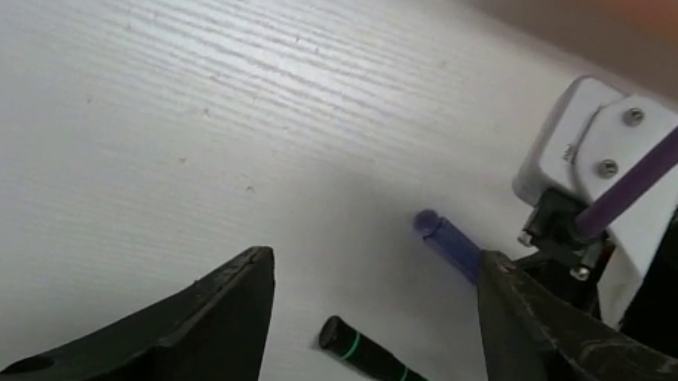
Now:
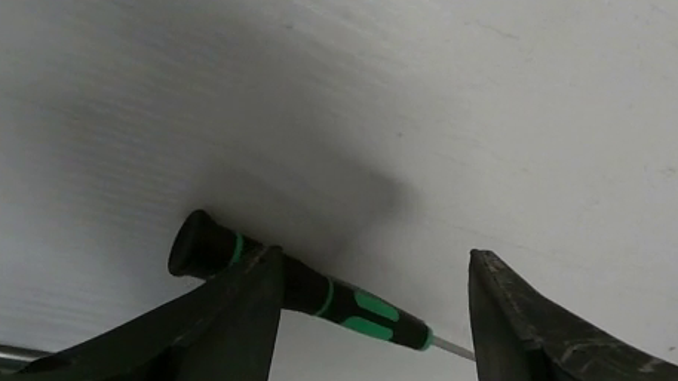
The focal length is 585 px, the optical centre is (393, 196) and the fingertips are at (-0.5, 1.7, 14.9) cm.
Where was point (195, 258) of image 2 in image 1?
[336, 341]
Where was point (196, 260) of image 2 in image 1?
[337, 342]
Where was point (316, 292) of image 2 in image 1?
[393, 369]
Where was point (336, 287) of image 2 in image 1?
[409, 373]
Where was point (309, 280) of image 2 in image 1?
[391, 362]
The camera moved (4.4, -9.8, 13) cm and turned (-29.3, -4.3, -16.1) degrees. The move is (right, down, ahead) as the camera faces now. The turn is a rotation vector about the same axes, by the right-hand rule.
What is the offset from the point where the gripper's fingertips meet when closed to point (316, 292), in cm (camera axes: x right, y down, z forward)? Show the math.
Same point in image 1: (393, 369)
Lens distortion: small
With the camera's turn undone = (393, 369) rotated by (29.3, 4.3, 16.1) degrees = (432, 66)
Disparity in y = 66 - 292 = -226 px
Pixels from centre = 66 - 196 = -130 px
Depth = (focal length · move down - pixels from centre · move ahead) / disparity = (585 · (-9.8) - (-130) · 13) / (-226) = (-5733 - (-1690)) / (-226) = -4043 / (-226) = 17.9 cm
Right of the camera = (x - centre x) · depth / focal length = (316 - 393) · 17.9 / 585 = -2.4 cm
Down from the camera = (y - centre y) · depth / focal length = (292 - 196) · 17.9 / 585 = 2.9 cm
From the fingertips = (right, down, depth) - fingertips = (-2.4, 2.9, 17.9) - (-0.5, 1.7, 14.9) = (-1.9, 1.2, 3.0) cm
Between the fingers? no
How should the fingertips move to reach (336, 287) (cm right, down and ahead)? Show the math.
Same point in image 1: (409, 373)
Lens distortion: small
With the camera's turn undone = (409, 373) rotated by (29.3, 4.3, 16.1) degrees = (446, 74)
Disparity in y = 74 - 287 = -213 px
Pixels from centre = 74 - 196 = -122 px
Depth = (focal length · move down - pixels from centre · move ahead) / disparity = (585 · (-9.8) - (-122) · 13) / (-213) = (-5733 - (-1586)) / (-213) = -4147 / (-213) = 19.5 cm
Right of the camera = (x - centre x) · depth / focal length = (336 - 393) · 19.5 / 585 = -1.9 cm
Down from the camera = (y - centre y) · depth / focal length = (287 - 196) · 19.5 / 585 = 3.0 cm
From the fingertips = (right, down, depth) - fingertips = (-1.9, 3.0, 19.5) - (-0.5, 1.7, 14.9) = (-1.4, 1.3, 4.6) cm
Between the fingers? no
